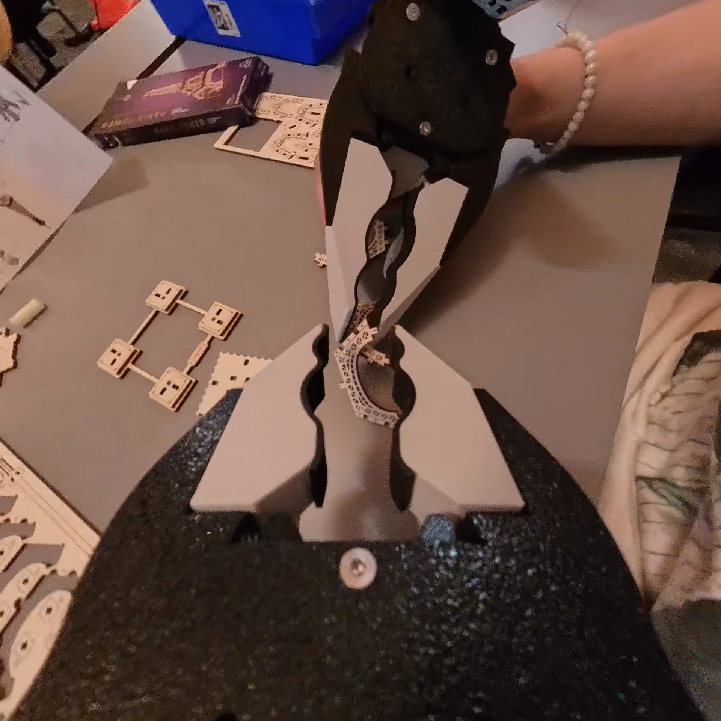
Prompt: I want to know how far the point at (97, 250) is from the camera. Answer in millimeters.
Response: 285 millimeters

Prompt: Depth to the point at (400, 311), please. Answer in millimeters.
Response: 178 millimeters

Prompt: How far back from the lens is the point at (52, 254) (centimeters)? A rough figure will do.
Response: 29 centimeters

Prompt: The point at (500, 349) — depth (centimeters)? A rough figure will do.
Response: 19 centimeters

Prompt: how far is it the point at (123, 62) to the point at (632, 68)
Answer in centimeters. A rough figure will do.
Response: 60 centimeters

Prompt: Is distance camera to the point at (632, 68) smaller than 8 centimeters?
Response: nope

